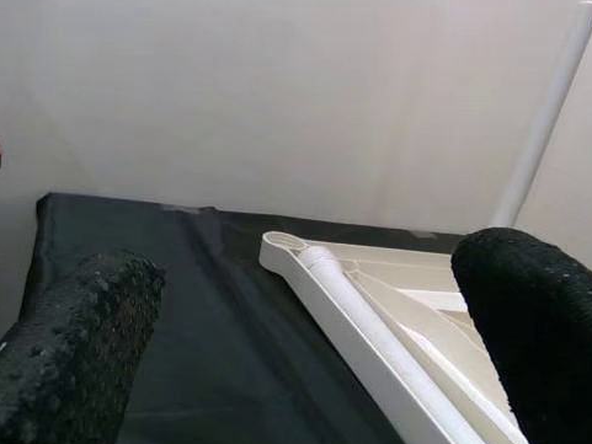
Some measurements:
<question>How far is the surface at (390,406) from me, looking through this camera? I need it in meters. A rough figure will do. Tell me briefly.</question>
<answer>Seen from the camera, the surface at (390,406) lies at a depth of 0.38 m.</answer>
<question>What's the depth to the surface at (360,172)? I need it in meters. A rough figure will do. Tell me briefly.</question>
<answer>Looking through the camera, the surface at (360,172) is about 0.92 m away.</answer>
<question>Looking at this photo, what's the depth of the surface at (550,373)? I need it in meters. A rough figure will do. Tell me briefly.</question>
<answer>Measured from the camera, the surface at (550,373) is 0.08 m away.</answer>
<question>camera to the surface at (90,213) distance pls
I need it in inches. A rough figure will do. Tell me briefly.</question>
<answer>The surface at (90,213) appears at a camera distance of 26 in.</answer>
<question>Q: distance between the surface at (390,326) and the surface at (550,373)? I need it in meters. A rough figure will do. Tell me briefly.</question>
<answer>The surface at (550,373) lies at a distance from the surface at (390,326) of about 0.40 m.</answer>
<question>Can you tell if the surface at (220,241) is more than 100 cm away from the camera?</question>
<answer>no</answer>
